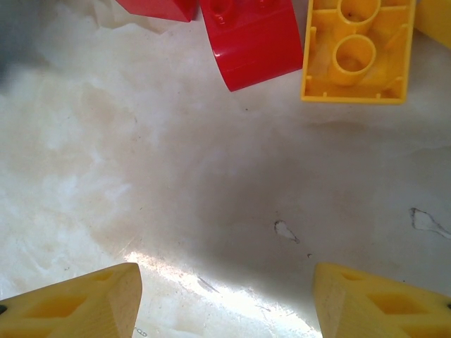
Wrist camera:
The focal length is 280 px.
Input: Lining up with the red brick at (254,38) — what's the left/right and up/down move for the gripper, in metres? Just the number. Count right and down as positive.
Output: [+0.010, -0.073]
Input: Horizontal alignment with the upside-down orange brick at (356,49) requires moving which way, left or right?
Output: right
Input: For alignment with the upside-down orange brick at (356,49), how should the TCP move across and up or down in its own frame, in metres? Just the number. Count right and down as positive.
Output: [+0.044, -0.069]
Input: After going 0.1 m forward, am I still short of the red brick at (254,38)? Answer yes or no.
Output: no
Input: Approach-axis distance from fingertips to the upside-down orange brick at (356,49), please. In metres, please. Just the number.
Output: 0.033
